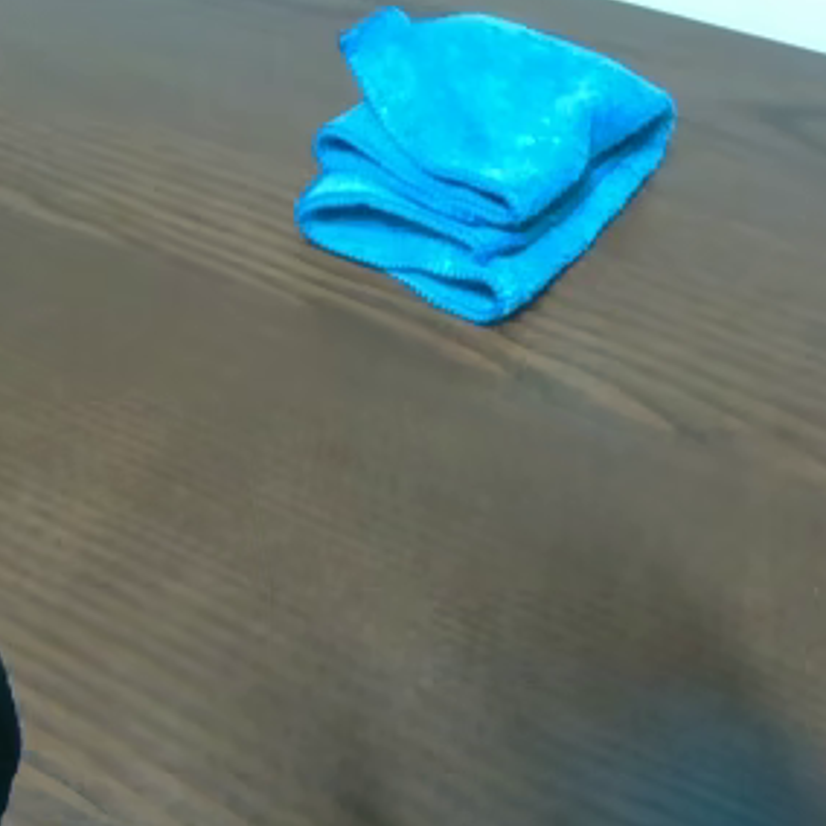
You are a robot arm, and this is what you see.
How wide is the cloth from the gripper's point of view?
approximately 11.7 cm
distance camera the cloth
approximately 37.2 cm
